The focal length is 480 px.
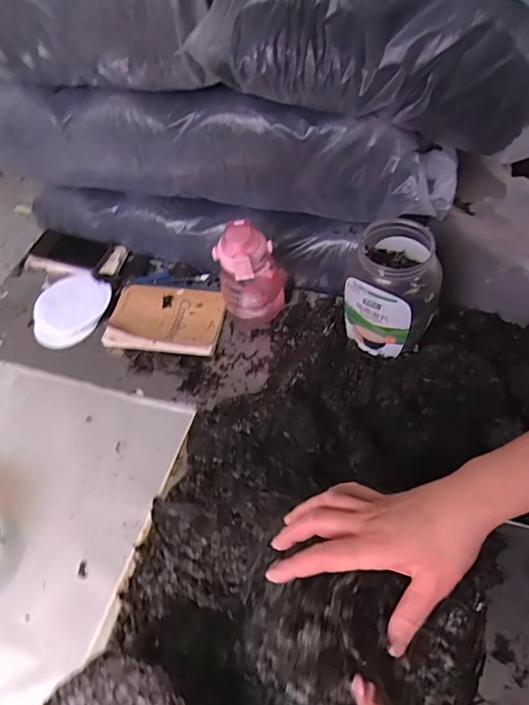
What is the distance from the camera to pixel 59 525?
2.324 feet

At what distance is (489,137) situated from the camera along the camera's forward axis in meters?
0.65

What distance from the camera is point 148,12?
0.65m

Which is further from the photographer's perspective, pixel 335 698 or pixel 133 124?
pixel 133 124

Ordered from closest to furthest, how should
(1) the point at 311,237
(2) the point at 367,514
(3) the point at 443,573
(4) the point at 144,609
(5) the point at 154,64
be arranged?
(3) the point at 443,573
(2) the point at 367,514
(4) the point at 144,609
(5) the point at 154,64
(1) the point at 311,237

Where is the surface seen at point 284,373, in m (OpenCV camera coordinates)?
(0.035, 0.036, 0.829)

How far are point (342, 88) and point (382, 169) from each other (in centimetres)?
14.0

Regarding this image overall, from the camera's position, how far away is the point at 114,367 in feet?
2.85

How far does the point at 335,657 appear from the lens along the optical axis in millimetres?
378

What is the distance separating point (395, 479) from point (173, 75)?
2.177ft

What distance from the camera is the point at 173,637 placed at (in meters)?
0.58

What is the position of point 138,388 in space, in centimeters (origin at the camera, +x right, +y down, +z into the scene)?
(-21.4, 6.3, 83.7)

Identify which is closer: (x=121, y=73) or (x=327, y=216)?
(x=121, y=73)

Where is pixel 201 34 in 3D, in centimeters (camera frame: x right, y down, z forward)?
(-8.0, -41.3, 62.4)

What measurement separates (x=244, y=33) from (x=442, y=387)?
54.3cm

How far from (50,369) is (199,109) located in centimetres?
51.5

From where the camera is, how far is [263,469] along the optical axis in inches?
25.43

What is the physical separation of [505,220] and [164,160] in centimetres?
54.9

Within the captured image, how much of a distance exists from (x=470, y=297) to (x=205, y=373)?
48.1 centimetres

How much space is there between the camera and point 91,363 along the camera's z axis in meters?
0.88

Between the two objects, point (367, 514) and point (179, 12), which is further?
point (179, 12)

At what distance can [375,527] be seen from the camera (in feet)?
1.20

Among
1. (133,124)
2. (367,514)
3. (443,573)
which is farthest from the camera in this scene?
(133,124)
